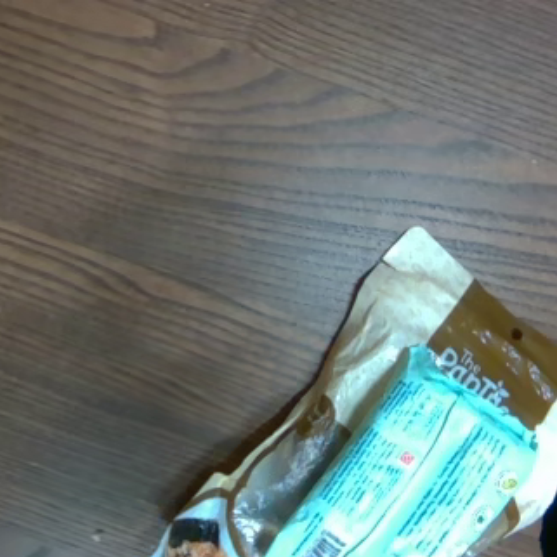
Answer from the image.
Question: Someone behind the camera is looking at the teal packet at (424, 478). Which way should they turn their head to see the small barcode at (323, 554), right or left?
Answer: left

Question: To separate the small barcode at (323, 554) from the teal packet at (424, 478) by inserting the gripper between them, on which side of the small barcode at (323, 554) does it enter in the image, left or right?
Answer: right

